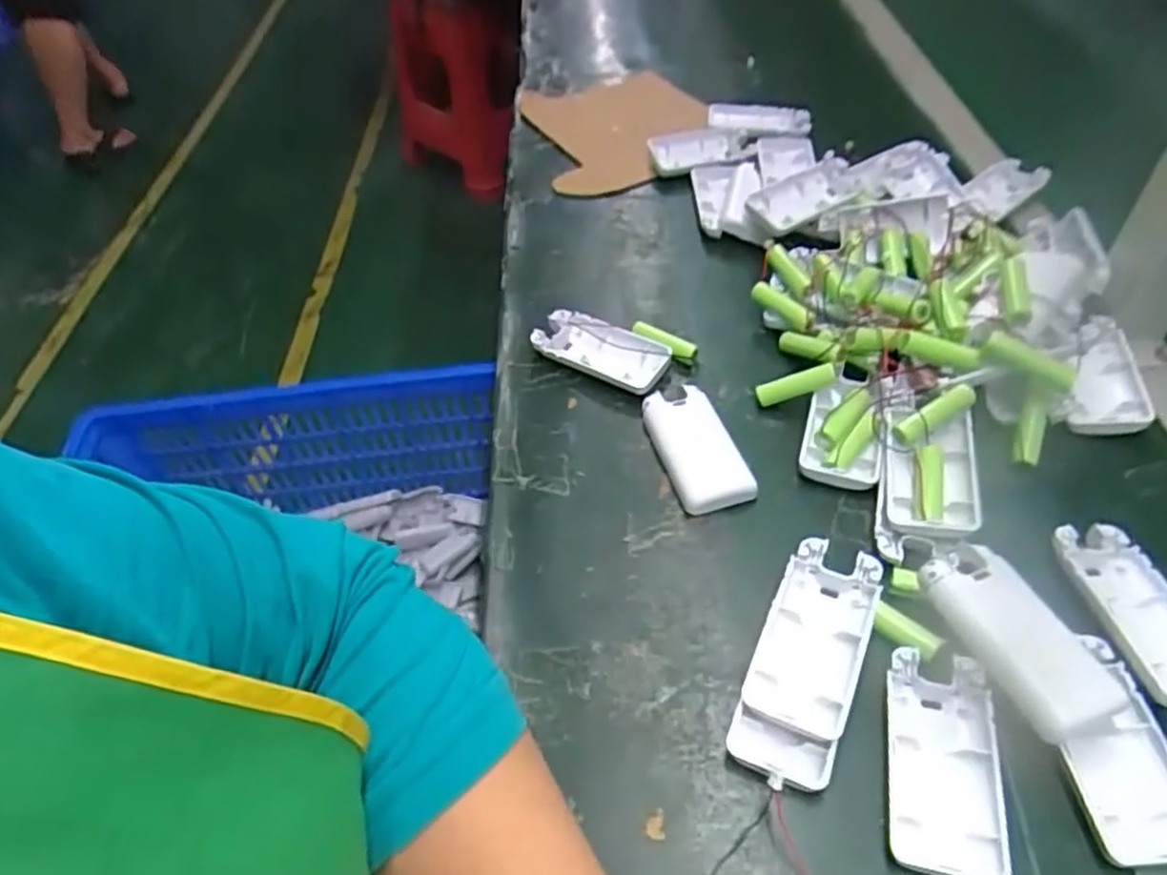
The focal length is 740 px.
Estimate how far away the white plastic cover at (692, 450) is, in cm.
44.5
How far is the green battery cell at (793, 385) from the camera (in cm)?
45.8
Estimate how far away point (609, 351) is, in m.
0.492
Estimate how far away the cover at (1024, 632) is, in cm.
34.5
